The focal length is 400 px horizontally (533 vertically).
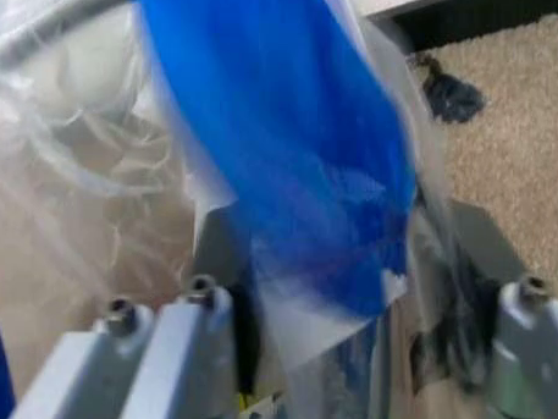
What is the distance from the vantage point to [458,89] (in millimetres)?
414

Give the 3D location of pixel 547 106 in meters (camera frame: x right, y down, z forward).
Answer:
(0.256, -0.073, 0.364)

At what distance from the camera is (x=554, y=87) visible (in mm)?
368

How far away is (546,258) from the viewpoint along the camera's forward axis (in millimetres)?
312

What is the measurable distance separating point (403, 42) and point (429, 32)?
0.029 metres

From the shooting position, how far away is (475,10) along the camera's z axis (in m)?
0.413

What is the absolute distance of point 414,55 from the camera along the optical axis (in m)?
0.459

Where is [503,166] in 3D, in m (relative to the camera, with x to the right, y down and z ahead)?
(0.210, -0.030, 0.360)

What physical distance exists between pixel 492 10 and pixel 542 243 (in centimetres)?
20.1

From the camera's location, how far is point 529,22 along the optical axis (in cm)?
40.6

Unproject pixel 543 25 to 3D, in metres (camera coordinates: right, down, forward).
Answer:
(0.277, -0.145, 0.399)

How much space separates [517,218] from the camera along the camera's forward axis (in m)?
0.337

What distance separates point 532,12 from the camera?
0.400m

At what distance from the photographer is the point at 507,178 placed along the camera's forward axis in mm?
354
